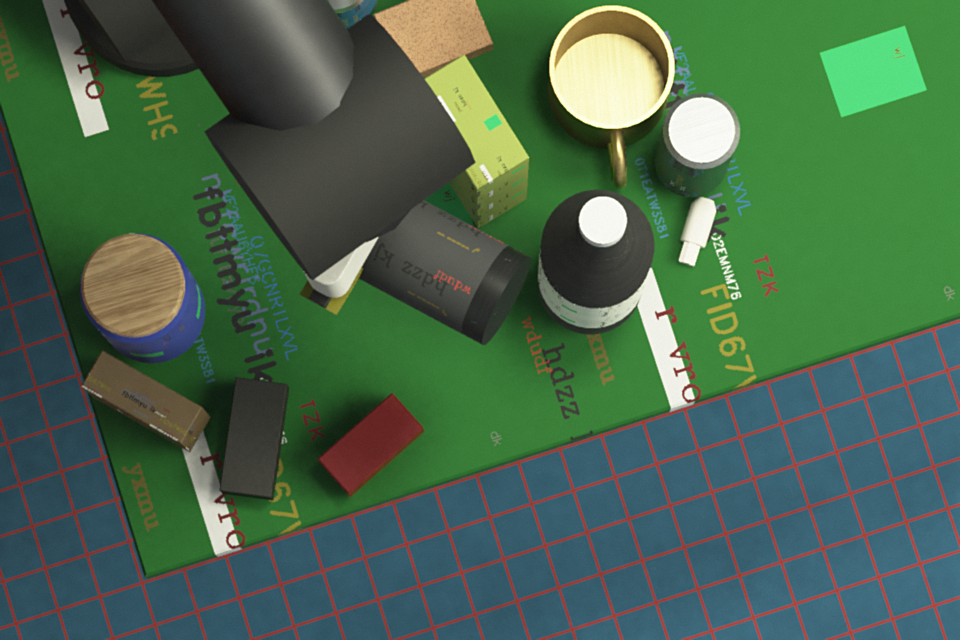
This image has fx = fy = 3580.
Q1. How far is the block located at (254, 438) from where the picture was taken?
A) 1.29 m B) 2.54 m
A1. B) 2.54 m

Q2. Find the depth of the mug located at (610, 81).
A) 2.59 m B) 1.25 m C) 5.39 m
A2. A) 2.59 m

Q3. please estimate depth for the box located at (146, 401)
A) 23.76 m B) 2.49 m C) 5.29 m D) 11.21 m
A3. B) 2.49 m

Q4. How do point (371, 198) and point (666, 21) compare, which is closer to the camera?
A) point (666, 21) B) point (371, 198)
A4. B) point (371, 198)

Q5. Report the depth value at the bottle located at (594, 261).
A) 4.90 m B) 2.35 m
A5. B) 2.35 m

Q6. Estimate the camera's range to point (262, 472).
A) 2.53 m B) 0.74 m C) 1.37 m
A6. A) 2.53 m

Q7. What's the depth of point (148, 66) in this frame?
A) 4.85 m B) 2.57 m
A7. B) 2.57 m

